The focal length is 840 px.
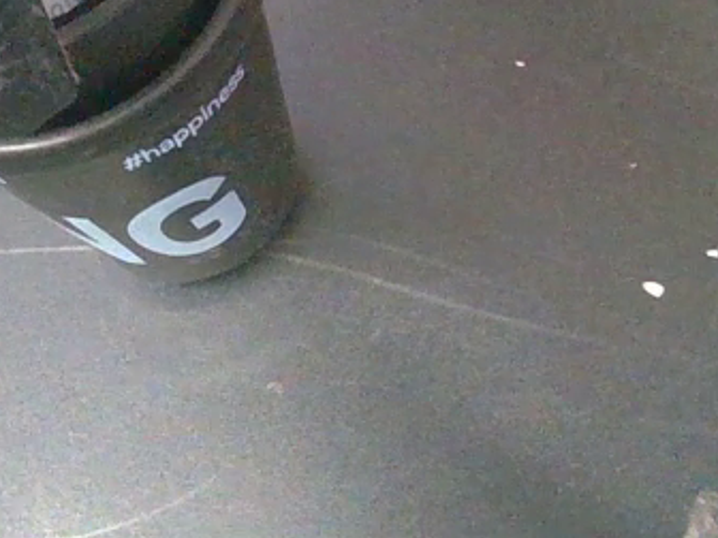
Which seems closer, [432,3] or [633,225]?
[633,225]

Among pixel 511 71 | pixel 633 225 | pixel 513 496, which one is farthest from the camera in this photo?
pixel 511 71

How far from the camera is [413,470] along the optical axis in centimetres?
20.9

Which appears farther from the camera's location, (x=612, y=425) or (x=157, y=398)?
(x=157, y=398)

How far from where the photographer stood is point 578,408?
8.21 inches

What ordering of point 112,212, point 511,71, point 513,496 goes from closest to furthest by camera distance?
point 112,212
point 513,496
point 511,71

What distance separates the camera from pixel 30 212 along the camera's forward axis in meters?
0.266

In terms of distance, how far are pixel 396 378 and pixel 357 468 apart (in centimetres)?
2.5

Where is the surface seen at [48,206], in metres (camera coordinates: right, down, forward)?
(-0.069, -0.014, 0.180)

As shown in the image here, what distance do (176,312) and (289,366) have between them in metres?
0.039

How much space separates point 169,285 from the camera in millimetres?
241

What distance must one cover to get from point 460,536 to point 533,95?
0.127m

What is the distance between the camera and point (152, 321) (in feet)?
0.785

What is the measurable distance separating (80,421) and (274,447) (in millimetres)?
58

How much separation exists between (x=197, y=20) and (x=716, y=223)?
5.60 inches

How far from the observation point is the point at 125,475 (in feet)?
0.725

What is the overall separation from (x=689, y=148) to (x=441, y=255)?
7.2 centimetres

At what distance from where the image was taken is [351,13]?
275 millimetres

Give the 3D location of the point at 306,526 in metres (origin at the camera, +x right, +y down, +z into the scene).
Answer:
(-0.013, 0.063, 0.207)

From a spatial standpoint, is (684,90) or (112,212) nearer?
(112,212)

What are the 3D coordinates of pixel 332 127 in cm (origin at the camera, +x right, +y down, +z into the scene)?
(-0.9, -4.4, 25.8)

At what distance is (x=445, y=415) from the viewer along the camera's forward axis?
213 mm

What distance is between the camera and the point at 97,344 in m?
0.240
